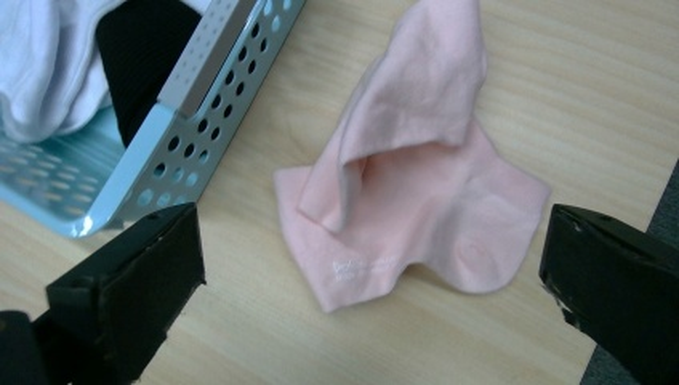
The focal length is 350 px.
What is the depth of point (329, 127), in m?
0.218
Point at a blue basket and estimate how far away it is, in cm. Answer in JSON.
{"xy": [85, 185], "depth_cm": 19.5}
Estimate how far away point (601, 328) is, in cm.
7.1
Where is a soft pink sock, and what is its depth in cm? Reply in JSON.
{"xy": [409, 196], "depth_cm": 20.6}
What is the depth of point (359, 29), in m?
0.224
